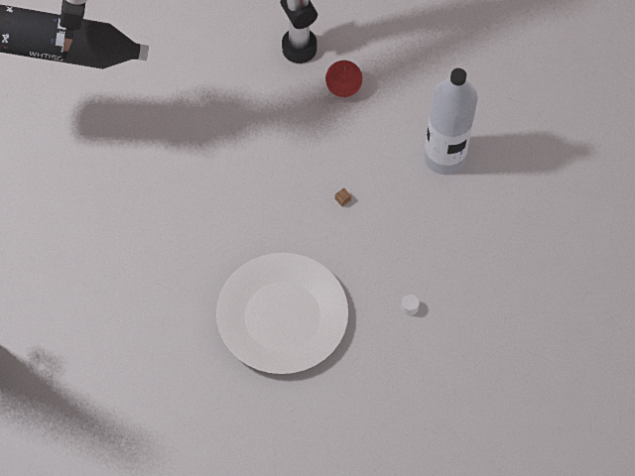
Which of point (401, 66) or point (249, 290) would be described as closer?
point (249, 290)

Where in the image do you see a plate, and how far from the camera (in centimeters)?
(282,312), 276.7 centimeters

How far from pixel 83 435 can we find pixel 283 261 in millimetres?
519

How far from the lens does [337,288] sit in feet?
9.09

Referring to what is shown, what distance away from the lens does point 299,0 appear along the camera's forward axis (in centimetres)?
285.0

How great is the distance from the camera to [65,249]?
2832 mm

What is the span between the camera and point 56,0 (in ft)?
10.19

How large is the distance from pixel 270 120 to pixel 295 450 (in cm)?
73.1

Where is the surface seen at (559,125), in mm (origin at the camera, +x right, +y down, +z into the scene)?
(512, -239, 2968)

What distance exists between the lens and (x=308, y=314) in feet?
9.07

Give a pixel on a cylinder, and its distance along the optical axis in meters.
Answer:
[410,304], 2.750 meters

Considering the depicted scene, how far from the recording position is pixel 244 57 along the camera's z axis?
3.04 metres

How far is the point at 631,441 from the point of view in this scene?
265.5 cm

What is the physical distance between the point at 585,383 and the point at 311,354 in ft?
1.75

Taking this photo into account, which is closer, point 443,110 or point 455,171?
point 443,110

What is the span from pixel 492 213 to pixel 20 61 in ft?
3.50

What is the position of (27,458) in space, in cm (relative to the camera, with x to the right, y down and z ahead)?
(-54.6, 41.5, 263.5)

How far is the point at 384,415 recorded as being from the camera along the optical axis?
2677mm
